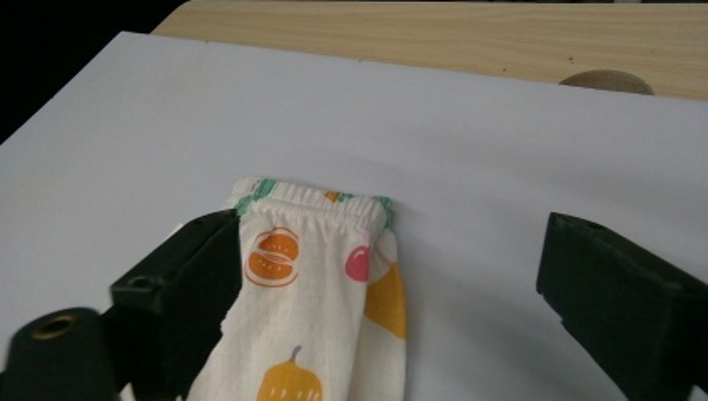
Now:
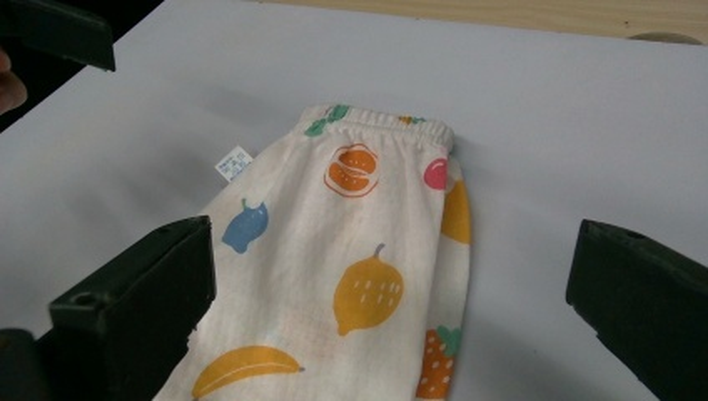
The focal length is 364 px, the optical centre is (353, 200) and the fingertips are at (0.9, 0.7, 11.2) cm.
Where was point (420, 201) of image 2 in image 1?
[339, 296]
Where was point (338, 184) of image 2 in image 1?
[259, 275]
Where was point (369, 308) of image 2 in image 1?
out of view
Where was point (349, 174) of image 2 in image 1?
[273, 261]
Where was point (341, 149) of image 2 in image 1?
[262, 235]
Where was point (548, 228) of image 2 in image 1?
[490, 309]
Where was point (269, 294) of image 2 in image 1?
[198, 396]
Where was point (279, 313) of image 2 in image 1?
out of view
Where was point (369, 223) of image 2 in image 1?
[290, 318]
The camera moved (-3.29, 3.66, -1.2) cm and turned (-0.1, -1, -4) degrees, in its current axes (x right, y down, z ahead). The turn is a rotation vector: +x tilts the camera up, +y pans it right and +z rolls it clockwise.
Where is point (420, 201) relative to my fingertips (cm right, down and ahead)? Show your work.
Same point in image 1: (339, 296)
Lens distortion: small
Without the rotation = (339, 296) rotated by (0.1, 1, 4) degrees = (339, 294)
Parallax in y = 294 - 201 = 93 px
Pixels from centre = 294 - 200 = 94 px
Depth = (focal length * move down - pixels from centre * move ahead) / parallax = (364 * 3.66 - 94 * (-1.2)) / 93 = (1332.24 - (-112.8)) / 93 = 1445.04 / 93 = 15.5 cm
Right of the camera = (x - centre x) * depth / focal length = (420 - 353) * 15.5 / 364 = 2.9 cm
Down from the camera = (y - centre y) * depth / focal length = (201 - 200) * 15.5 / 364 = 0.0 cm
Offset = (right, down, depth) - fingertips = (2.9, 0.0, 15.5) - (0.9, 0.7, 11.2) = (2.0, -0.7, 4.3) cm
If I closed now, would that point be between the fingertips? no
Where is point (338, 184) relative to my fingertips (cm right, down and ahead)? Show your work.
Same point in image 1: (259, 275)
Lens distortion: small
Without the rotation = (259, 275) rotated by (0.1, 1, 4) degrees = (261, 268)
Parallax in y = 268 - 184 = 84 px
Pixels from centre = 268 - 200 = 68 px
Depth = (focal length * move down - pixels from centre * move ahead) / parallax = (364 * 3.66 - 68 * (-1.2)) / 84 = (1332.24 - (-81.6)) / 84 = 1413.84 / 84 = 16.8 cm
Right of the camera = (x - centre x) * depth / focal length = (338 - 353) * 16.8 / 364 = -0.7 cm
Down from the camera = (y - centre y) * depth / focal length = (184 - 200) * 16.8 / 364 = -0.7 cm
Offset = (right, down, depth) - fingertips = (-0.7, -0.7, 16.8) - (0.9, 0.7, 11.2) = (-1.6, -1.4, 5.6) cm
If I closed now, would that point be between the fingertips? no
